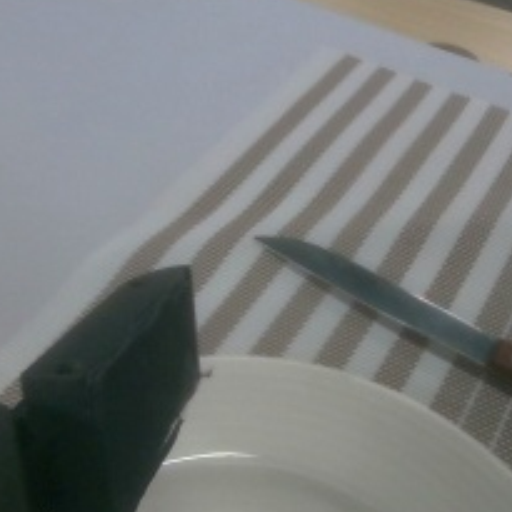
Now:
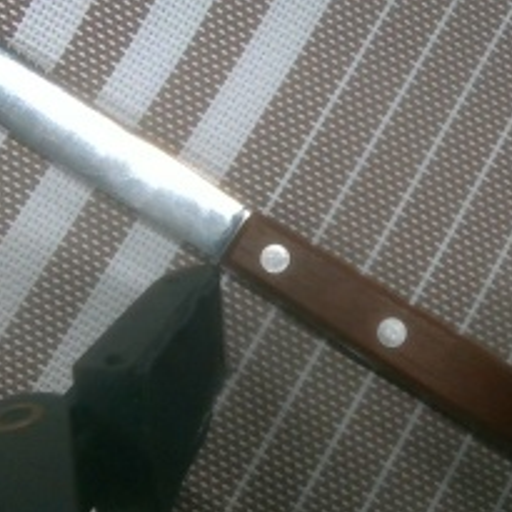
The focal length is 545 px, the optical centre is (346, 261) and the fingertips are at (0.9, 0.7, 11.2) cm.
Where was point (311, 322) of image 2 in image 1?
out of view
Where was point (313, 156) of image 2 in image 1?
out of view
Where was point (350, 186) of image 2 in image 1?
out of view
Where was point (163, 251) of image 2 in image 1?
[442, 366]
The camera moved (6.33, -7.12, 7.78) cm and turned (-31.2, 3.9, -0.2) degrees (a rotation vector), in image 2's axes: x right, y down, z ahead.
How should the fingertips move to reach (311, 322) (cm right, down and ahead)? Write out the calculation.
In image 1: out of view, so can't triangulate
Depth by eye ~ 11.4 cm
Right of the camera = (x - centre x) * depth / focal length = (311 - 346) * 11.4 / 545 = -0.7 cm
Down from the camera = (y - centre y) * depth / focal length = (322 - 261) * 11.4 / 545 = 1.3 cm
Offset = (right, down, depth) - fingertips = (-0.7, 1.3, 11.4) - (0.9, 0.7, 11.2) = (-1.6, 0.6, 0.2) cm
Between the fingers? yes
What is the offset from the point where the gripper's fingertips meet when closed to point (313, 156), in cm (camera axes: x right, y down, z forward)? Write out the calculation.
In image 1: out of view, so can't triangulate
Depth by eye ~ 12.6 cm
Right of the camera = (x - centre x) * depth / focal length = (313 - 346) * 12.6 / 545 = -0.8 cm
Down from the camera = (y - centre y) * depth / focal length = (156 - 261) * 12.6 / 545 = -2.4 cm
Offset = (right, down, depth) - fingertips = (-0.8, -2.4, 12.6) - (0.9, 0.7, 11.2) = (-1.7, -3.1, 1.4) cm
Between the fingers? no
